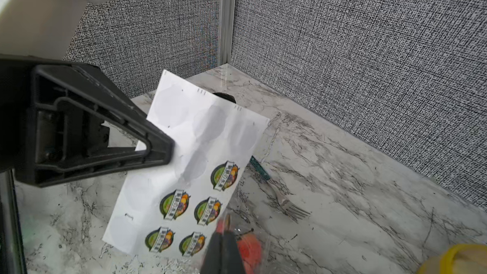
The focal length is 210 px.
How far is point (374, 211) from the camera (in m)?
0.423
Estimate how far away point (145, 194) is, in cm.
13.0
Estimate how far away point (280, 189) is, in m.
0.449
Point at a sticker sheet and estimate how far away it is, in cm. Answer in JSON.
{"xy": [173, 198], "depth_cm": 13.2}
